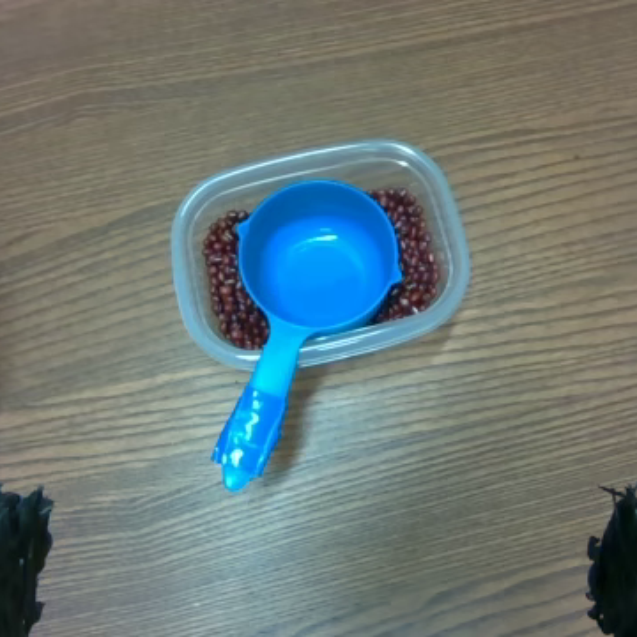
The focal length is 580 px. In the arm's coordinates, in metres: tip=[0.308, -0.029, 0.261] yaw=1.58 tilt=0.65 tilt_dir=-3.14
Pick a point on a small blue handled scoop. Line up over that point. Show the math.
Small blue handled scoop: at (319, 262)
Where the gripper would land: (331, 469)
Offset right in the image ≈ -0.008 m
Offset up in the image ≈ 0.127 m
Image right, in the arm's axes = (cos(yaw), sin(yaw)) = (cos(1.58), sin(1.58)) = (-0.009, 1.000)
Image up, in the arm's axes = (-sin(yaw), cos(yaw)) = (-1.000, -0.009)
Move = offset right × image right + offset up × image up = -0.008 × (-0.009, 1.000) + 0.127 × (-1.000, -0.009) = (-0.127, -0.009) m
Target = tip + move = (0.308, -0.029) + (-0.127, -0.009) = (0.181, -0.038) m
Distance to move = √((-0.127)² + (-0.009)²) = 0.127 m
Lined up before the move (within 0.02 m)? 0.127 ≥ 0.02, so no
